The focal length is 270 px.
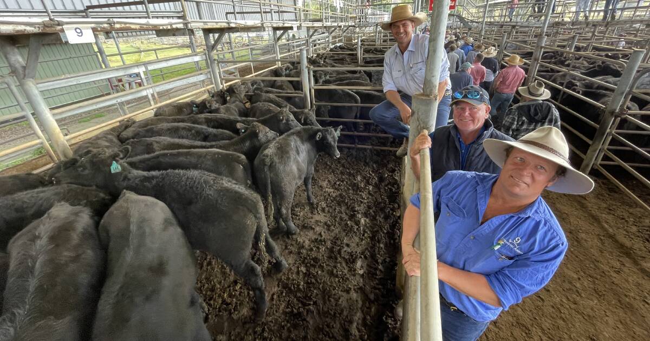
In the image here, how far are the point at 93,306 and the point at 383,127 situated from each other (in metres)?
4.32

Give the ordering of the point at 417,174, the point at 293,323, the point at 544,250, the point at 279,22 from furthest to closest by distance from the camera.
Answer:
the point at 279,22 > the point at 293,323 > the point at 417,174 > the point at 544,250

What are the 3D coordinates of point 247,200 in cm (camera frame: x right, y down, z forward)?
(-83, 32, 284)

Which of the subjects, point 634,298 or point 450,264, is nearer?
point 450,264

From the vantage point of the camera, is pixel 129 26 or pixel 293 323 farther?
pixel 129 26

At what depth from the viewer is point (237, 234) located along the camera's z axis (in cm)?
279

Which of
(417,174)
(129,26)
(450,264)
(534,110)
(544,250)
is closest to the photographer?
(544,250)

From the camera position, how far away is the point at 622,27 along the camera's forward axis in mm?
16641

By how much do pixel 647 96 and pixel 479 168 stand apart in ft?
11.9

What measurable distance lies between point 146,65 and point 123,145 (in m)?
2.52

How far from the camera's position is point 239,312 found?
117 inches

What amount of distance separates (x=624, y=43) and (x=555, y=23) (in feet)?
10.1

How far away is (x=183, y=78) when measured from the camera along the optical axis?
22.0 feet

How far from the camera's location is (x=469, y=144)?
246 centimetres

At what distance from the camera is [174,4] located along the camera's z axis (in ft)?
43.8

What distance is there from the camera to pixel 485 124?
2.40 metres

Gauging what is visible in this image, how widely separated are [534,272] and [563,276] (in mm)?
2667

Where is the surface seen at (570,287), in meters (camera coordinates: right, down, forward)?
(2.85, 1.35, 3.08)

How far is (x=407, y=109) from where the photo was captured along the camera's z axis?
348cm

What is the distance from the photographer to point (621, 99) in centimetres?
430

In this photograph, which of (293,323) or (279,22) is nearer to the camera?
(293,323)

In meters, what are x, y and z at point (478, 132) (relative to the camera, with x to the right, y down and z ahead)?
(1.38, -0.34, 2.40)

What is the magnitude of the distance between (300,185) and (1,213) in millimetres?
3944
